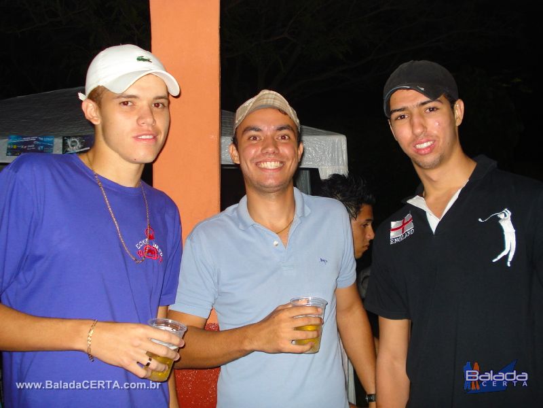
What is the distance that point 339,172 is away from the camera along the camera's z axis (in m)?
4.31

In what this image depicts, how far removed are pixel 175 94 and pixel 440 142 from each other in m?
1.31

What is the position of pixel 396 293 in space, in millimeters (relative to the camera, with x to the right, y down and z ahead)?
(643, 458, 2344)

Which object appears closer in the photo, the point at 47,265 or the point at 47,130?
the point at 47,265

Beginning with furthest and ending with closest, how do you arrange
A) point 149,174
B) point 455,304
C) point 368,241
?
point 149,174 > point 368,241 > point 455,304

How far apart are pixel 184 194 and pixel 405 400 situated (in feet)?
5.54

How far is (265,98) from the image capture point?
2428 mm

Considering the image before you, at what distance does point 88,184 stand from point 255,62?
9.54m

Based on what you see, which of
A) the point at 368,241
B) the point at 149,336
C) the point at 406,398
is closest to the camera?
the point at 149,336

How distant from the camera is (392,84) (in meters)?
2.40

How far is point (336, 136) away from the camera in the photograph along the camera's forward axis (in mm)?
4332

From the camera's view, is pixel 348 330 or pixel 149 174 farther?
pixel 149 174

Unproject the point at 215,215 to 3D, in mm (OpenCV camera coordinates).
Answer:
(-295, 63, 2404)

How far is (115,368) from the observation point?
1859 millimetres

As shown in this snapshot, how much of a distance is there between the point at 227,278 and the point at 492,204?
126 centimetres

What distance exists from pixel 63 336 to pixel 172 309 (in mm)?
629

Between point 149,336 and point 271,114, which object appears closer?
point 149,336

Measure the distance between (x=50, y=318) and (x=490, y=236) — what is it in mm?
1844

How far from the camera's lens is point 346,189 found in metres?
3.70

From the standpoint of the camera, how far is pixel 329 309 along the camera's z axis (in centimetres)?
223

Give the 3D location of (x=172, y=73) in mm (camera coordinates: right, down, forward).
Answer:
(-612, -805, 2812)

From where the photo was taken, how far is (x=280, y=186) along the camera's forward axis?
2309mm

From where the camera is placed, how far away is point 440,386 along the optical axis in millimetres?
2018
